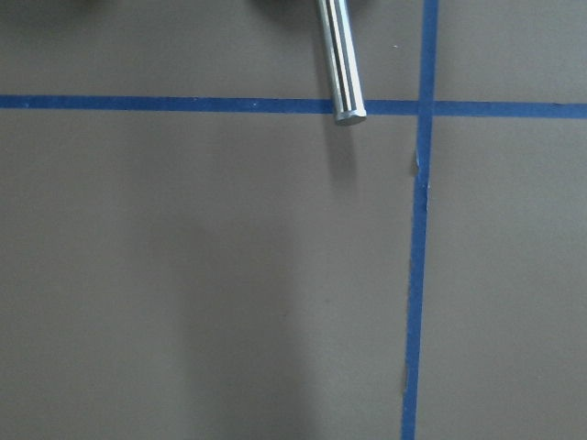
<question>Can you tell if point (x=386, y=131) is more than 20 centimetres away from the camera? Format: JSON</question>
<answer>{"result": true}</answer>
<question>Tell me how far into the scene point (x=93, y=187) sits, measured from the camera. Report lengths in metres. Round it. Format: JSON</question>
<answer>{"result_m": 0.31}</answer>
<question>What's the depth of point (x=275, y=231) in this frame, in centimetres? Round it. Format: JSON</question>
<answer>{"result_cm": 31}</answer>
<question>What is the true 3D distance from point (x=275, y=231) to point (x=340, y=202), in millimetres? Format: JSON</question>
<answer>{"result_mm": 51}</answer>
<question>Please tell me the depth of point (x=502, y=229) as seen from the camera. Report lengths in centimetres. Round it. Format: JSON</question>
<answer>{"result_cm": 30}</answer>
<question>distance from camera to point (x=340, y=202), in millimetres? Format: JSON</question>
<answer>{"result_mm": 302}</answer>
